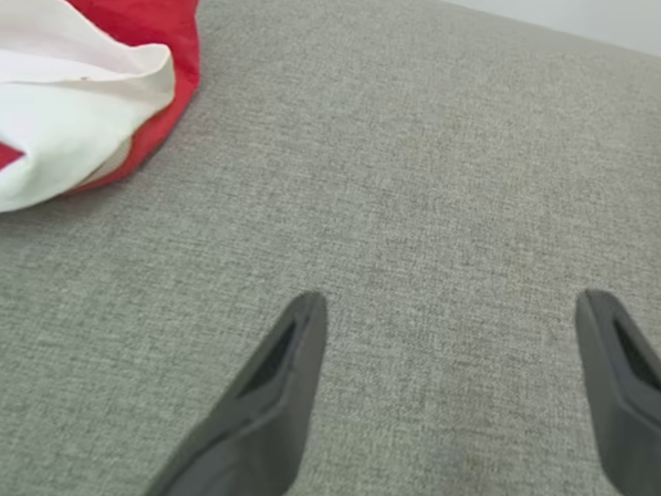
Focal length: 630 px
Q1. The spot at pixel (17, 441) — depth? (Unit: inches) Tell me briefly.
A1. The depth of the spot at pixel (17, 441) is 5.8 in.

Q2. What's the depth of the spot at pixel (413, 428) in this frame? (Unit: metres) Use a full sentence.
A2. The camera sees the spot at pixel (413, 428) at a depth of 0.151 m.

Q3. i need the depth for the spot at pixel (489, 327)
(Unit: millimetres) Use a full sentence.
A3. Measured from the camera, the spot at pixel (489, 327) is 173 mm away.

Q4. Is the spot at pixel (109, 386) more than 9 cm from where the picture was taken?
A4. yes

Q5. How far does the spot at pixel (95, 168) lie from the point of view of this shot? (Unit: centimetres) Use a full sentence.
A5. The estimated depth of the spot at pixel (95, 168) from the camera is 18.3 cm.

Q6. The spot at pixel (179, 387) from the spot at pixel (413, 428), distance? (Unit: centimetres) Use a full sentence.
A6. The 3D distance between the spot at pixel (179, 387) and the spot at pixel (413, 428) comes to 5.8 cm.

